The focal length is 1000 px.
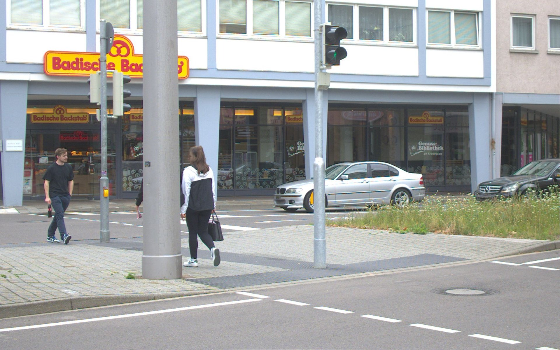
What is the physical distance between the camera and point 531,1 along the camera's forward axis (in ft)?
121

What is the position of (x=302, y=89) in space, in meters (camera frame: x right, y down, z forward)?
(0.83, -2.73, 33.68)

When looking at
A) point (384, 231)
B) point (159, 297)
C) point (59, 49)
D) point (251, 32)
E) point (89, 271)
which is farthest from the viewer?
point (251, 32)

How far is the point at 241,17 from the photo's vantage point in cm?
3252

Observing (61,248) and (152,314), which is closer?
(152,314)

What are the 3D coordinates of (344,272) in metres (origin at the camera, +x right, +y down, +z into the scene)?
(0.90, 1.35, 13.38)

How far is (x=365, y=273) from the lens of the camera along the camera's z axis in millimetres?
13387

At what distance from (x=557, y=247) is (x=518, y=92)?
22119 mm

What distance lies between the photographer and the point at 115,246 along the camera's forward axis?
58.6 ft

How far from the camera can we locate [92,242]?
61.7 ft

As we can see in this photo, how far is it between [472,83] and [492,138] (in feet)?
7.43

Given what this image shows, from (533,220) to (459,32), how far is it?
61.5 ft

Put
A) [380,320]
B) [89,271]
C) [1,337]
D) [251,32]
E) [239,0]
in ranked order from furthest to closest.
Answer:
[251,32]
[239,0]
[89,271]
[380,320]
[1,337]

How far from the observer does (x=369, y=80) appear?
112 ft

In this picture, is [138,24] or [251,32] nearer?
[138,24]

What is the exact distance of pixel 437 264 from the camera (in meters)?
14.1

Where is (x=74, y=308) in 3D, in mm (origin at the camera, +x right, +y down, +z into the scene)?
(-2090, 1394, 10253)

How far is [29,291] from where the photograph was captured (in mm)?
11017

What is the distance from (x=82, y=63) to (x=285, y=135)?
14.9 meters

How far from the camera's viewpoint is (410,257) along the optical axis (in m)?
15.0

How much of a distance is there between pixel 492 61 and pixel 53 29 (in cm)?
1558

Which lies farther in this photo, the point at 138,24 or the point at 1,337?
the point at 138,24

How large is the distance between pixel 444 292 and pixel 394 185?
53.7ft
